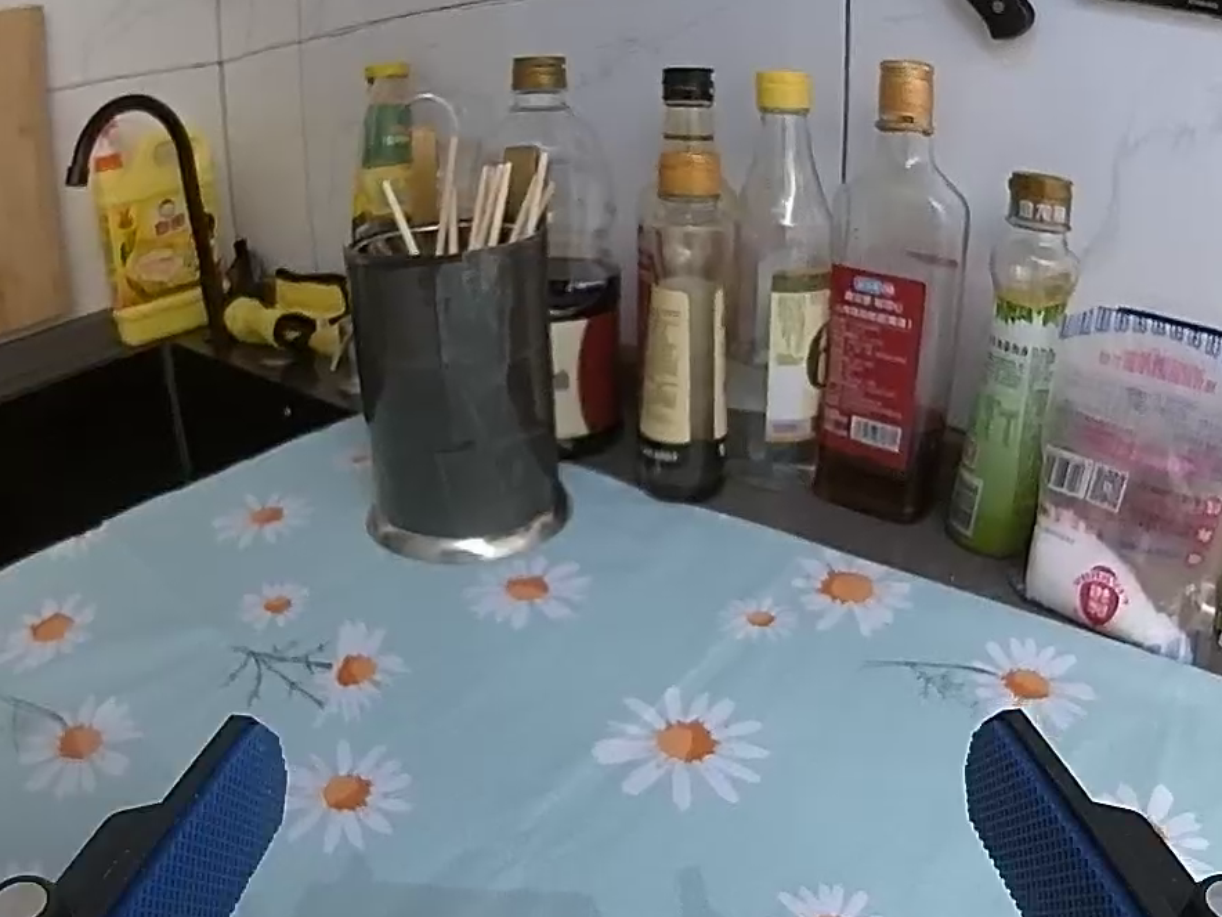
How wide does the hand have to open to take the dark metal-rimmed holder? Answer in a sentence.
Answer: I'd say 99 mm.
